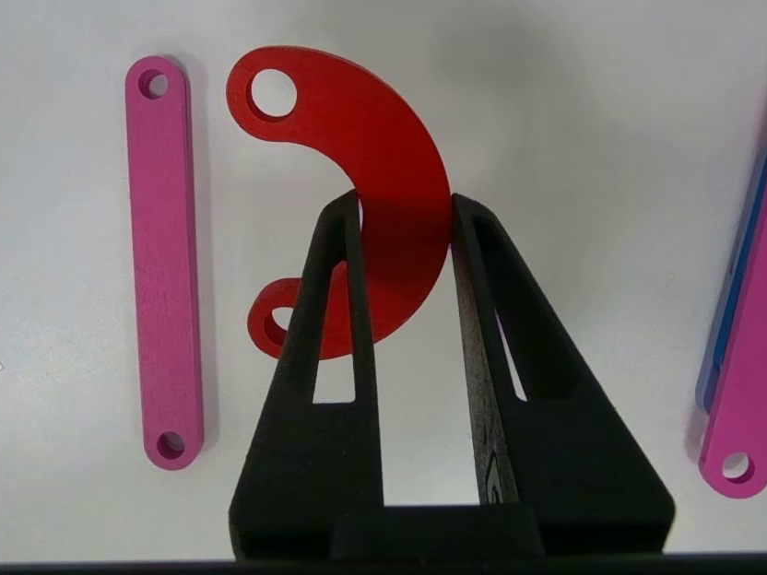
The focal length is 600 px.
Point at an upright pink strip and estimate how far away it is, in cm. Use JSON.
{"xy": [162, 262], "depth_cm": 18.4}
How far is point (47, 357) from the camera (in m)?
0.194
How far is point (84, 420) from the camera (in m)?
0.195
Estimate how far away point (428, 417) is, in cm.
18.8
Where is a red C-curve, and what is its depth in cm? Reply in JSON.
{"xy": [352, 113], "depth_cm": 12.1}
